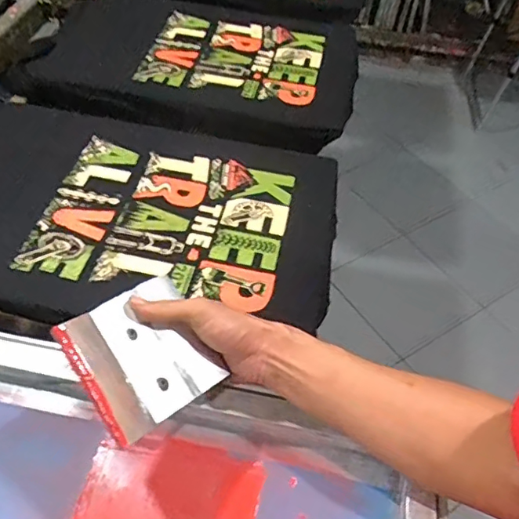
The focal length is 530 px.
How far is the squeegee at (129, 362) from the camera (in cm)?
45.0
